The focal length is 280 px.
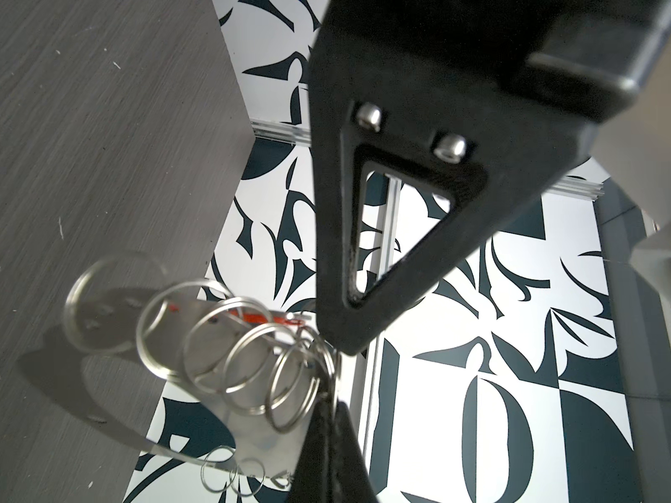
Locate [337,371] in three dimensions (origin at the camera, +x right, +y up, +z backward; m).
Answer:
(0.001, -0.042, -0.104)

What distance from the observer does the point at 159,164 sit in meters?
0.43

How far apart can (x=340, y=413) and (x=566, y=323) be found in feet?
2.56

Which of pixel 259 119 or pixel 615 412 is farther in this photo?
pixel 259 119

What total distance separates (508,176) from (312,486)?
7.8 centimetres

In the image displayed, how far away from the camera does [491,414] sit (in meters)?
0.58

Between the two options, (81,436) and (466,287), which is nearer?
(81,436)

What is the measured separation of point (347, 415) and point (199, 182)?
55.5 centimetres

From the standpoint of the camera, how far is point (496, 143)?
0.06 m

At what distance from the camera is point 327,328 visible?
0.302 feet

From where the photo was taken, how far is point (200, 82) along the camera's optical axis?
48.7cm

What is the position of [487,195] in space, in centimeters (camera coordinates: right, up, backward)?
(3.5, 1.2, -6.6)

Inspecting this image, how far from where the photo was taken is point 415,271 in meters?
0.08

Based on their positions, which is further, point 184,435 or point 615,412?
point 615,412

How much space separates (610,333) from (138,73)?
1.00 metres

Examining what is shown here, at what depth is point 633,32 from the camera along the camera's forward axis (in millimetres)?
47

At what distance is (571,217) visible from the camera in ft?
2.47
